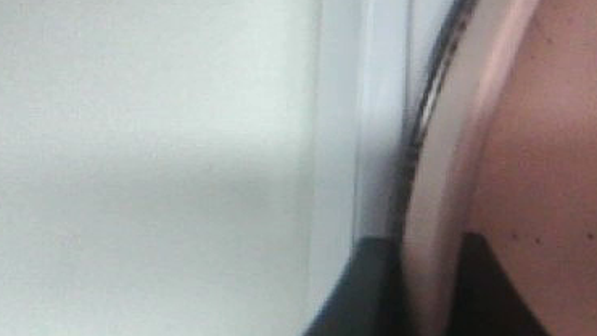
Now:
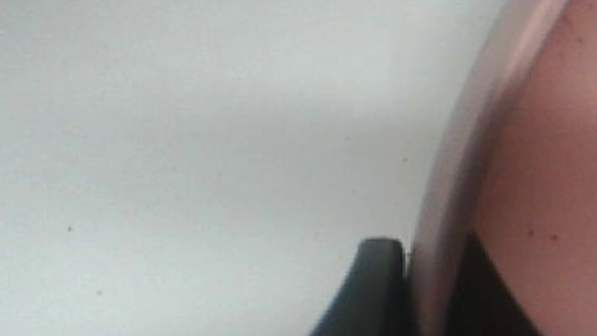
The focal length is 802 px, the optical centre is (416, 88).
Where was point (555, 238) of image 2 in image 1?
moved
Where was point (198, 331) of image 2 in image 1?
out of view
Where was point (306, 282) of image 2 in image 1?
out of view
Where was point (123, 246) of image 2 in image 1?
out of view
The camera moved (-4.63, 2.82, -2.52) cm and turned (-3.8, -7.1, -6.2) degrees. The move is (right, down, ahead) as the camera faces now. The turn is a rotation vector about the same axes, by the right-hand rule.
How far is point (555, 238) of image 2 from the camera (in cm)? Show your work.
Match in image 1: it moved, so can't triangulate
Depth ≈ 13.4 cm
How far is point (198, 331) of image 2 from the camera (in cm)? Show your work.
Match in image 1: out of view, so can't triangulate
Depth ≈ 19.2 cm
